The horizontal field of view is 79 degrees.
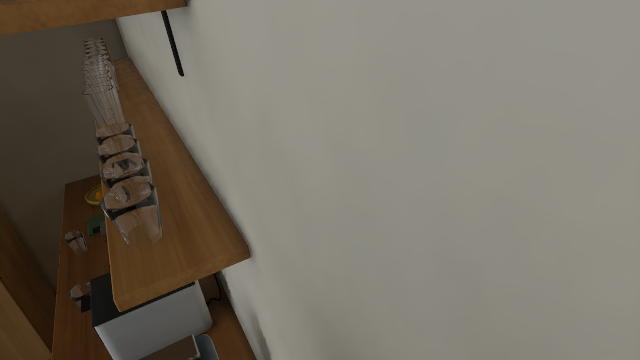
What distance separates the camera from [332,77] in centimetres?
20.1

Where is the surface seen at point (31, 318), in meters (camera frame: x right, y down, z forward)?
(-1.572, 0.755, 2.133)

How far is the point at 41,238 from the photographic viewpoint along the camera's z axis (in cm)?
243.9

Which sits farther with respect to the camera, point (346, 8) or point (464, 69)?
point (346, 8)

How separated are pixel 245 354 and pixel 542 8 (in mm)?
1269

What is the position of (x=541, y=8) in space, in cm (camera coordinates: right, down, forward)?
(5.5, -4.2, 9.6)

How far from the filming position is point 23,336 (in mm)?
2111

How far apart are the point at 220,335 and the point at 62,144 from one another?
1.718 metres

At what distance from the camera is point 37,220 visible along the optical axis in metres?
2.387

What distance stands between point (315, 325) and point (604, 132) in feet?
1.176

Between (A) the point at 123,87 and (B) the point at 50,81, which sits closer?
(A) the point at 123,87

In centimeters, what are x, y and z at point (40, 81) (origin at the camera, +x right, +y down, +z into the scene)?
(-151.1, -53.2, 211.6)

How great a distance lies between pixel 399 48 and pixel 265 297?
0.564 metres

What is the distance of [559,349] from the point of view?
0.127 metres

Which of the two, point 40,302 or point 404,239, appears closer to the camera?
point 404,239

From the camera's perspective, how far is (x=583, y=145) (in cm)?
9.8

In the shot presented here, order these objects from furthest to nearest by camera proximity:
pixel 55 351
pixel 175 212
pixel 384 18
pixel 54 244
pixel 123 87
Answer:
pixel 54 244
pixel 123 87
pixel 55 351
pixel 175 212
pixel 384 18

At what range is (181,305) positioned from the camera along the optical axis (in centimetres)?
119.1

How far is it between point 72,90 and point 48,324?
4.554ft

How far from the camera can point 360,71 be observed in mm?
177

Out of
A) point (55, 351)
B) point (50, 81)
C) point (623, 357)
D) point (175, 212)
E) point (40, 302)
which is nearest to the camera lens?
point (623, 357)

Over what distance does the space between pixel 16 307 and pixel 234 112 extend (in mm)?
2314

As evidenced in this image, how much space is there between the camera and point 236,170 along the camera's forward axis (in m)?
0.509
